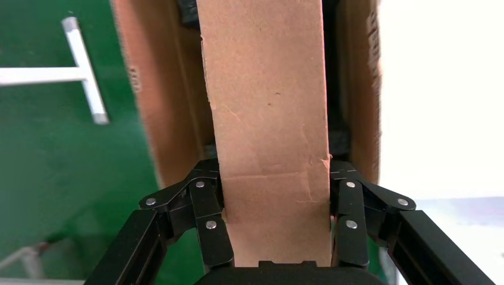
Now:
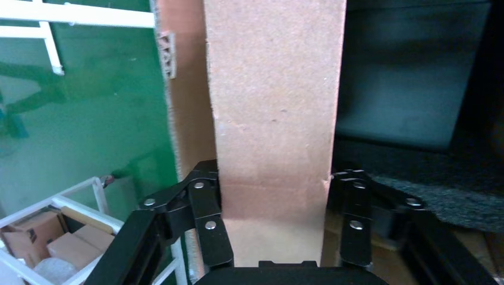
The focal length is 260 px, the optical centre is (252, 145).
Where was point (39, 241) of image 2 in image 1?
out of view
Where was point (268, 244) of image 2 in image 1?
hidden
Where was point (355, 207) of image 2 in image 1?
on the gripper
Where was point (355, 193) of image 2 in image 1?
on the gripper
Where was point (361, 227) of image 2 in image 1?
on the gripper
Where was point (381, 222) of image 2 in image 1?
on the gripper
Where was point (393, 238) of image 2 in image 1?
on the gripper
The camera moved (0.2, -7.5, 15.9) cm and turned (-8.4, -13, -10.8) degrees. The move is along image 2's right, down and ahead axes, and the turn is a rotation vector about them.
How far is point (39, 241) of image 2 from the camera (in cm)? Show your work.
Match in image 1: out of view, so can't triangulate
Depth by eye ≈ 128.8 cm
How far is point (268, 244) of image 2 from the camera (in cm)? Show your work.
Match in image 1: hidden, so can't triangulate
Depth by eye ≈ 13.8 cm
